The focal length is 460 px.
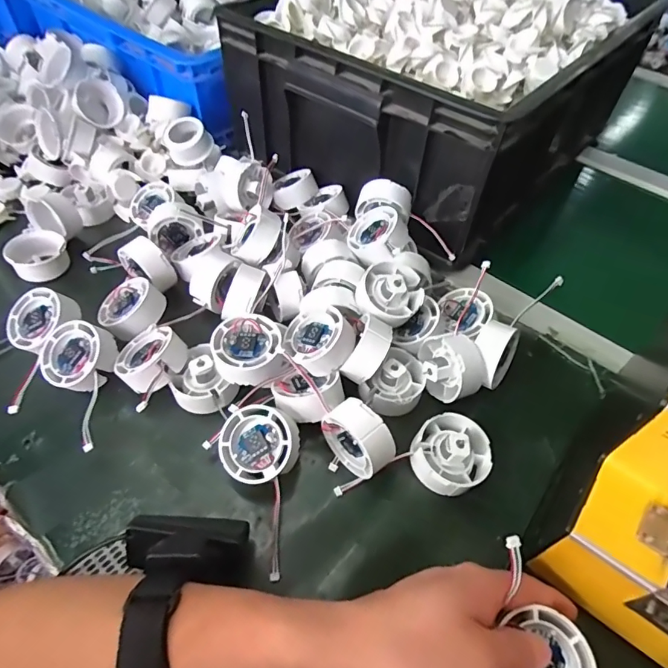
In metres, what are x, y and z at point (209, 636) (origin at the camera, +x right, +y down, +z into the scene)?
(-0.059, 0.145, 0.222)

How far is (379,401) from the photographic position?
1.222 ft

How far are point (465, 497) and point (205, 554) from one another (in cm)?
18.4

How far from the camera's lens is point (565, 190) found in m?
0.67

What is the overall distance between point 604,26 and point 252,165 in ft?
1.30

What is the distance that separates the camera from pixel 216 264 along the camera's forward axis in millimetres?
422

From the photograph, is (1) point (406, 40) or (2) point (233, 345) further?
(1) point (406, 40)

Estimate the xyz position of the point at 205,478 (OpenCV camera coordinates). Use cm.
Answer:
(-9.7, 10.9, 34.9)

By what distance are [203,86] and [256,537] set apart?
506 mm

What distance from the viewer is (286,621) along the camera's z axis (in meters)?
0.22

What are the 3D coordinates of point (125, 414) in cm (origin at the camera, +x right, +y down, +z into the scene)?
(-16.3, 6.3, 36.4)

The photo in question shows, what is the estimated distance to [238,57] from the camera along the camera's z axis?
50.2 centimetres

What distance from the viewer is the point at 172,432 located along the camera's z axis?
36.6cm

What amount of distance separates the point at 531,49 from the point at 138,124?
449 mm

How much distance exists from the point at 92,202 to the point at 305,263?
26.6 centimetres

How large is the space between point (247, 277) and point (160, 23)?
19.76 inches

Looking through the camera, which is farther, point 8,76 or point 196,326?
point 8,76

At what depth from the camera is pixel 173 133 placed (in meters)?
0.55

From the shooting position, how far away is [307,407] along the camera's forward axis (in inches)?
13.65

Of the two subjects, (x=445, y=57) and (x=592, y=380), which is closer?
(x=592, y=380)

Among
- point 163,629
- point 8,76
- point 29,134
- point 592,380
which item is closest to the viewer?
point 163,629

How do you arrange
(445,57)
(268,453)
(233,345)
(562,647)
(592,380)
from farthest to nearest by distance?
(445,57) > (592,380) > (233,345) > (268,453) > (562,647)

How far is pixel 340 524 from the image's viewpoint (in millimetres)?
329
